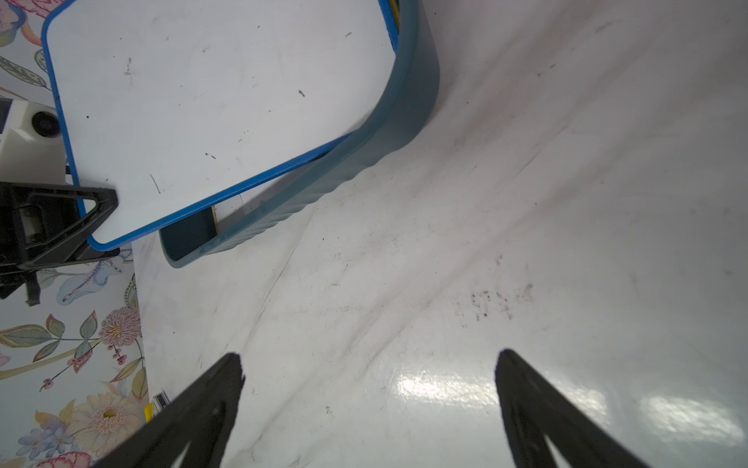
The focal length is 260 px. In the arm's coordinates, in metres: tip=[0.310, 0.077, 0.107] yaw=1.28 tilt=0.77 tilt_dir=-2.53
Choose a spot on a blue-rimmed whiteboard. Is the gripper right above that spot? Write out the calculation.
Blue-rimmed whiteboard: at (202, 101)
Where the gripper would land: (457, 305)
Error right in the picture ~ -0.162 m
Error up in the picture ~ 0.134 m
Picture right, in the arm's axes = (cos(yaw), sin(yaw)) = (cos(1.28), sin(1.28)) = (0.287, 0.958)
Picture up, in the arm's axes = (-sin(yaw), cos(yaw)) = (-0.958, 0.287)
Move = error right * picture right + error up * picture up = -0.162 * (0.287, 0.958) + 0.134 * (-0.958, 0.287) = (-0.175, -0.117) m
Goal = tip + move = (0.310, 0.077) + (-0.175, -0.117) = (0.135, -0.040) m
Distance to move = sqrt((-0.175)**2 + (-0.117)**2) = 0.211 m
Lined up (within 0.02 m)? 0.211 >= 0.02, so no
